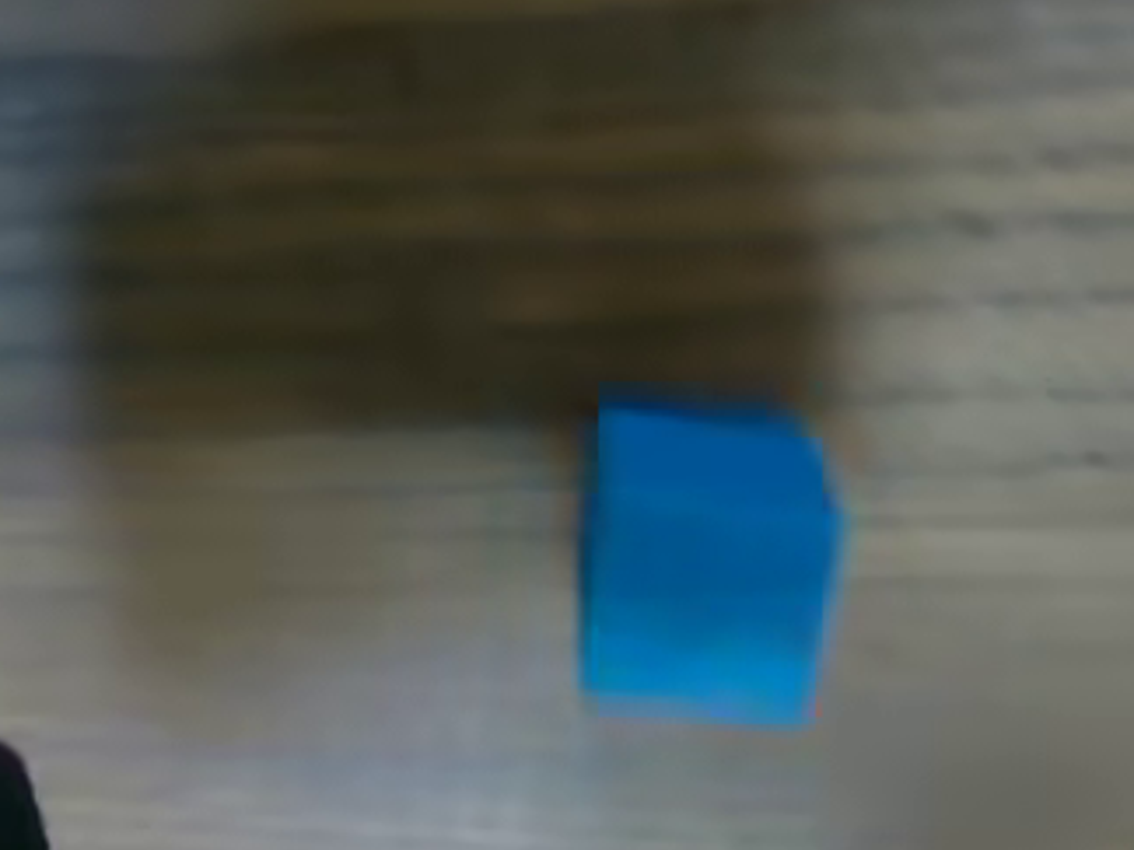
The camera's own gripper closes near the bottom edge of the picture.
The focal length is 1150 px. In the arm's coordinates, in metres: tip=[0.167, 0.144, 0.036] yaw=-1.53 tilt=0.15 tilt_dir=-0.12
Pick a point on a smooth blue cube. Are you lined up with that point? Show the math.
Smooth blue cube: at (705, 561)
Where the gripper would land: (593, 647)
Offset right in the image ≈ 0.011 m
Offset up in the image ≈ 0.011 m
Image right, in the arm's axes = (cos(yaw), sin(yaw)) = (cos(-1.53), sin(-1.53)) = (0.041, -0.999)
Image up, in the arm's axes = (-sin(yaw), cos(yaw)) = (0.999, 0.041)
Move = offset right × image right + offset up × image up = 0.011 × (0.041, -0.999) + 0.011 × (0.999, 0.041) = (0.011, -0.011) m
Goal = tip + move = (0.167, 0.144) + (0.011, -0.011) = (0.178, 0.133) m
Length of the move = √(0.011² + (-0.011)²) = 0.016 m
Lined up (within 0.02 m)? 0.016 < 0.02, so yes
